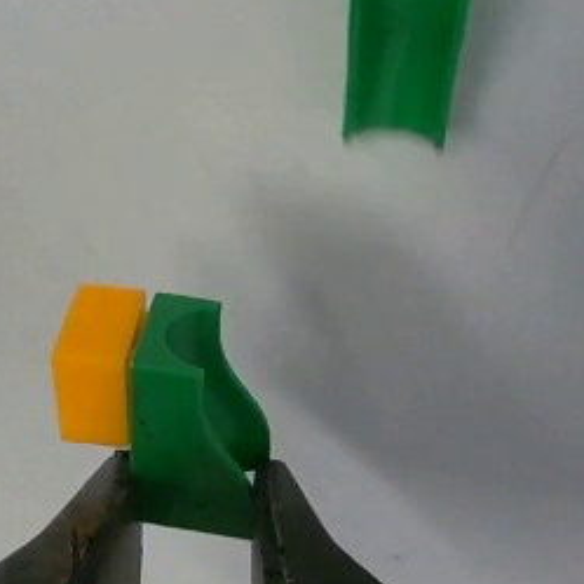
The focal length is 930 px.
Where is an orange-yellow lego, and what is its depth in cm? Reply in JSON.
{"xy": [99, 334], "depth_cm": 12.1}
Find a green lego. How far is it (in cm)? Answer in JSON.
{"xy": [198, 425], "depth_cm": 12.2}
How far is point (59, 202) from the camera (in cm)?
16.7
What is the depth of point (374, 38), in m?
0.129
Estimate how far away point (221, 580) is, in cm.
9.3
